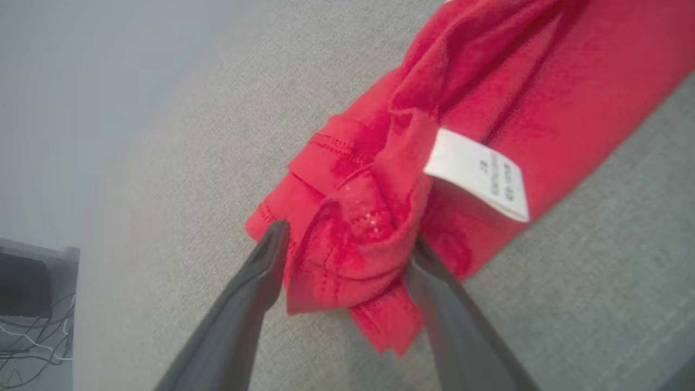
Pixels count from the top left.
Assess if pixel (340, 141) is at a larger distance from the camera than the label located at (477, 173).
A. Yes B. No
A
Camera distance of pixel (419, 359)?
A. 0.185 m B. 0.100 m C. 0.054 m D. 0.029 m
B
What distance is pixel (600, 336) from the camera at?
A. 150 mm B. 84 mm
B
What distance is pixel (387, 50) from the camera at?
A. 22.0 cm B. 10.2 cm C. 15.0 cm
C
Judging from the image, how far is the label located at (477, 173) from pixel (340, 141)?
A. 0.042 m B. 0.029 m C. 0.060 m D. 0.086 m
C
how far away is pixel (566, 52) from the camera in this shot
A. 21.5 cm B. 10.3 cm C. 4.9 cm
B
